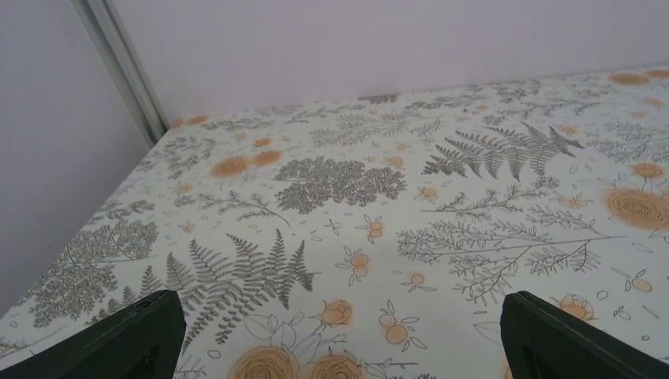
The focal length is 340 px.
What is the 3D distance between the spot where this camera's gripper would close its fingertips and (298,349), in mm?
121

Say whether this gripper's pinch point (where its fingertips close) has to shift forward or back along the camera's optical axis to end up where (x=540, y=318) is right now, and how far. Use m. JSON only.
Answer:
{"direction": "back", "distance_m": 0.018}

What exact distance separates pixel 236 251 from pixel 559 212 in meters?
0.250

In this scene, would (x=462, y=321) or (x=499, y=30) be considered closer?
(x=462, y=321)

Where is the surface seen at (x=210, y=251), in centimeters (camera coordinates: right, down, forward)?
(-10.0, 5.0, 27.1)

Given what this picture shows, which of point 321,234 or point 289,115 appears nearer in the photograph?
point 321,234

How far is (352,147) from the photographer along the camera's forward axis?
37.2 cm

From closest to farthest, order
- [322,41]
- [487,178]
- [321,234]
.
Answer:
1. [321,234]
2. [487,178]
3. [322,41]

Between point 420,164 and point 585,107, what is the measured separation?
0.709 feet

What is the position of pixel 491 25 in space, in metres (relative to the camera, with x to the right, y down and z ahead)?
(0.194, -0.202, 0.421)

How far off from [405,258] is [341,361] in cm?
8.4

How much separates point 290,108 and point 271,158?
0.129 metres

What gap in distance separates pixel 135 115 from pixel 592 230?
514 mm

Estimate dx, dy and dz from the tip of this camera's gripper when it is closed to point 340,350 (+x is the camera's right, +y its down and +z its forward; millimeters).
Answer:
(1, 58, 99)

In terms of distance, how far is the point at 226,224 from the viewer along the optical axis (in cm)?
29.6

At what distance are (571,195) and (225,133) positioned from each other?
0.381 meters

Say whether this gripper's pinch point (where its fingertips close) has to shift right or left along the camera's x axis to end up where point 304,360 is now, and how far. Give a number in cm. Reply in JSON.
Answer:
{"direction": "left", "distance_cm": 1.9}

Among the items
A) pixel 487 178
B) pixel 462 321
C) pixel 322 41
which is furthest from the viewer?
pixel 322 41

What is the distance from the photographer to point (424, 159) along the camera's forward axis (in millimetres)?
336

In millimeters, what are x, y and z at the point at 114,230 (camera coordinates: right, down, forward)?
(-202, 38, 309)

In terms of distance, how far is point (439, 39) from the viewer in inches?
17.05

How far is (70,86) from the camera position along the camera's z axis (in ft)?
1.196

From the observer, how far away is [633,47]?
43.2 cm

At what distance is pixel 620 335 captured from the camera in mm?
181

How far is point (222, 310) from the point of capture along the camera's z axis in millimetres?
225

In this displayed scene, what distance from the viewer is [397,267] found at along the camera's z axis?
0.777 feet

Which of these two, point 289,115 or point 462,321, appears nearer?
point 462,321
